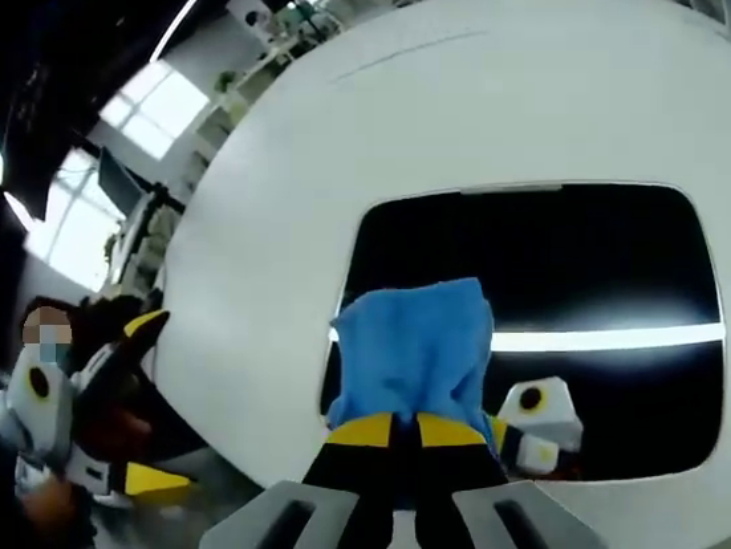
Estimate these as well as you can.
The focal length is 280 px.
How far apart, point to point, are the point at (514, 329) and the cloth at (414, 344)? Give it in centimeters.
Estimated: 5 centimetres.
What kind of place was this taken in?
An indoor room with large windows
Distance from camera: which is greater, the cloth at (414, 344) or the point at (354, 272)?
The point at (354, 272) is the more distant one.
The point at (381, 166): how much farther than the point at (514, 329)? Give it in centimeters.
Around 11 centimetres, I think.
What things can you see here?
Blue cloth, black-and-yellow grippers, glossy black panel, white surface, person, windows
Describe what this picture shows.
A gripper holds a blue cloth against a glossy black panel set in a large white curved surface, with a person, another gripper and bright windows off to the left.
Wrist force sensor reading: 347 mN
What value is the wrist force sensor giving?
347 mN
